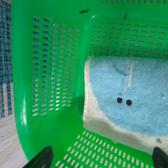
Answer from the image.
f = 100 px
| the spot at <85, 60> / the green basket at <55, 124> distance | 118 millimeters |
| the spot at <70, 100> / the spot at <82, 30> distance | 124 millimeters |
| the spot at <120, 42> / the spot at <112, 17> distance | 37 millimeters |
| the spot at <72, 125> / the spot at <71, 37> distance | 146 millimeters |
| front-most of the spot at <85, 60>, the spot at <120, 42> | the spot at <120, 42> |
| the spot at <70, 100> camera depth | 215 millimeters |
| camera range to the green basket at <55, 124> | 193 millimeters |
